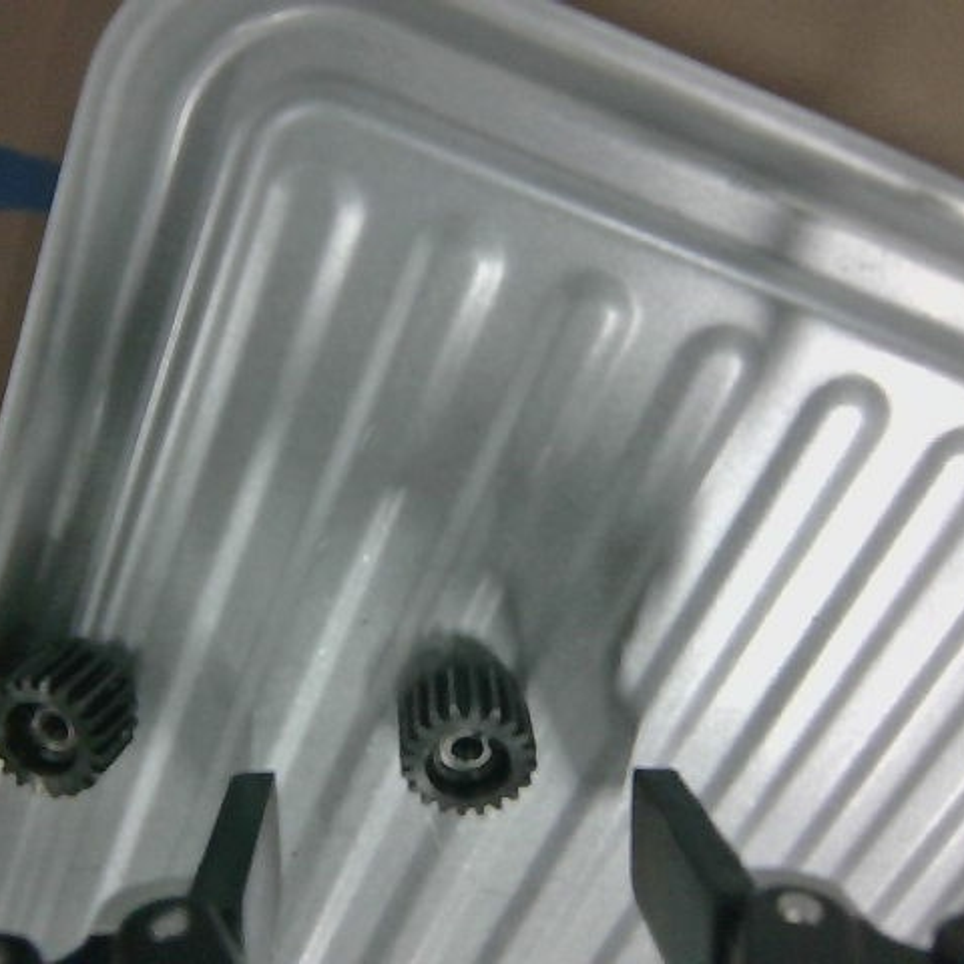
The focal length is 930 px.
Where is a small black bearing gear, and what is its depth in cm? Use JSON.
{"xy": [61, 713], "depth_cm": 14.3}
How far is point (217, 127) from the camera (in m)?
0.120
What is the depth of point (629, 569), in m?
0.144
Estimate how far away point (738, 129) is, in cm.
11.8
